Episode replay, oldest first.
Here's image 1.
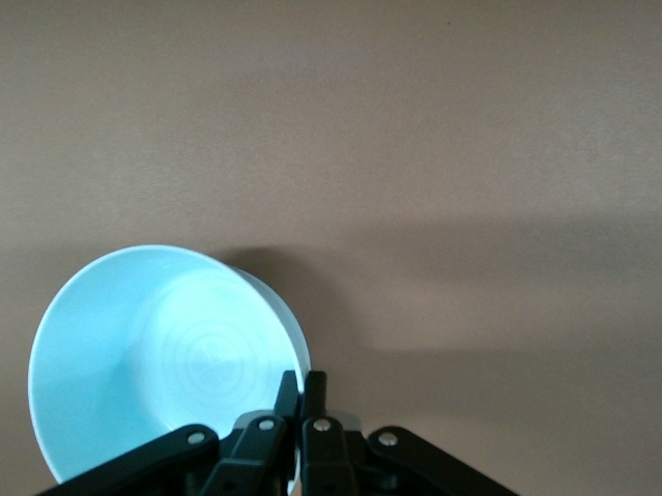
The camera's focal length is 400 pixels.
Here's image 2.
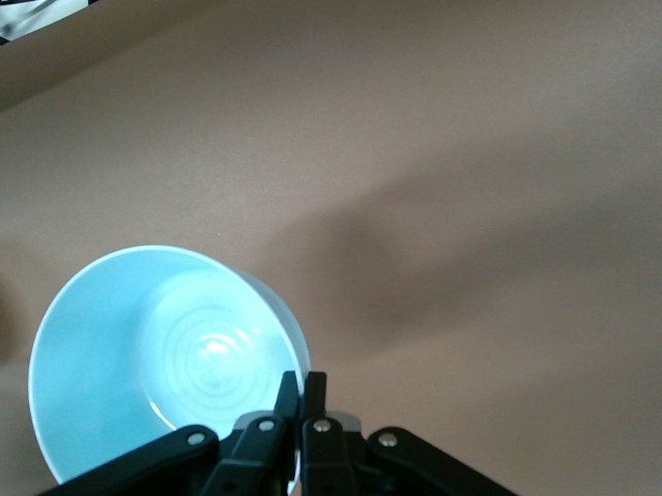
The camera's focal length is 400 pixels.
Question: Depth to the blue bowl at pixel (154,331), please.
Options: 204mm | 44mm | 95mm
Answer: 204mm

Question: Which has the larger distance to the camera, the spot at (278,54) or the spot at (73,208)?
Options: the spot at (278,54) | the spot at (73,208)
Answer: the spot at (73,208)

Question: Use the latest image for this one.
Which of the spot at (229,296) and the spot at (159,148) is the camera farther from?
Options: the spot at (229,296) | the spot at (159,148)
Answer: the spot at (159,148)

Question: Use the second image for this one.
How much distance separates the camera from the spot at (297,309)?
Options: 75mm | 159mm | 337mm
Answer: 337mm

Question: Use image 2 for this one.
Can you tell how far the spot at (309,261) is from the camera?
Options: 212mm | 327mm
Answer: 327mm

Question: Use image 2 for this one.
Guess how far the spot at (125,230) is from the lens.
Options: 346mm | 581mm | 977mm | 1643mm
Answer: 346mm

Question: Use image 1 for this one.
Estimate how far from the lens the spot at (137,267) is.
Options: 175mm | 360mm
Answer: 175mm

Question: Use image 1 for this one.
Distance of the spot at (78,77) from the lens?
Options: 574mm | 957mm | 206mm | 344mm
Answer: 206mm

